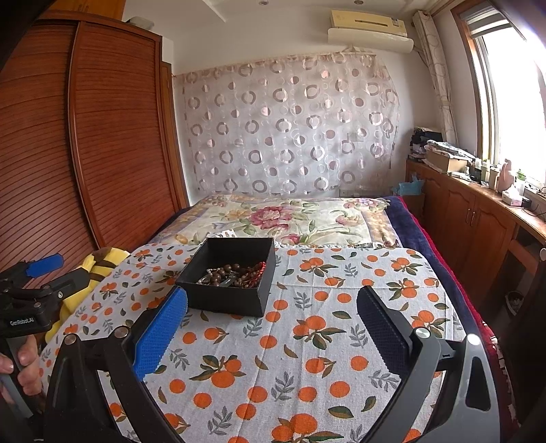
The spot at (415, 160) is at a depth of 1652 mm.
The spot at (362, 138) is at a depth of 1784 mm.
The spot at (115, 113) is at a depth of 746 mm.
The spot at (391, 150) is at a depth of 1766 mm.
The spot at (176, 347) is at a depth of 230 mm.
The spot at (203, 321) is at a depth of 273 mm.
